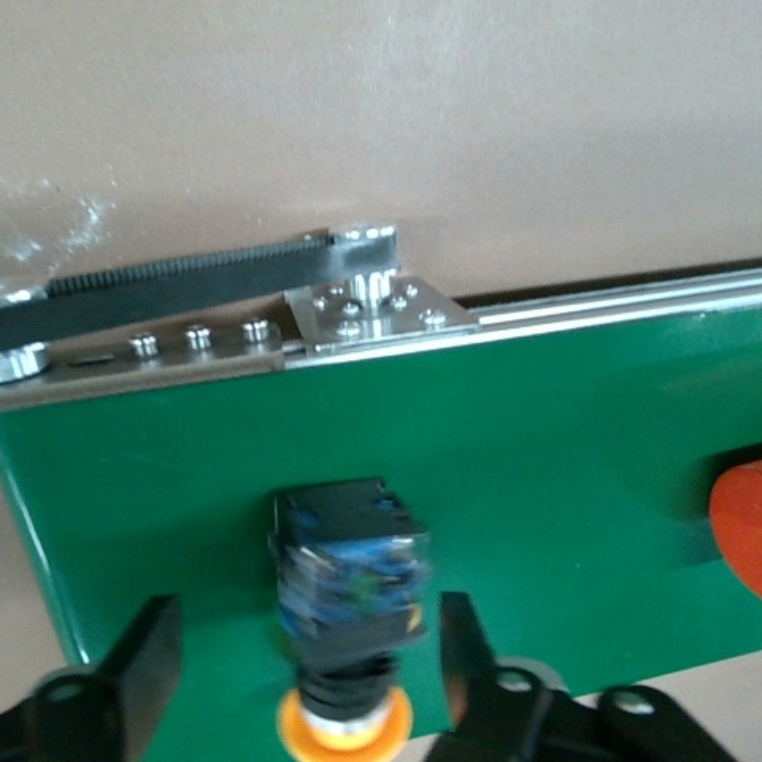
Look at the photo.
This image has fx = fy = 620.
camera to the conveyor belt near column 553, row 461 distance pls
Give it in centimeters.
18.9 cm

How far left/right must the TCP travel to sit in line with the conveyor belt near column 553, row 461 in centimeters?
7.3 cm to the right

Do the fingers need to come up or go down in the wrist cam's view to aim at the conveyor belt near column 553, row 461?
Up

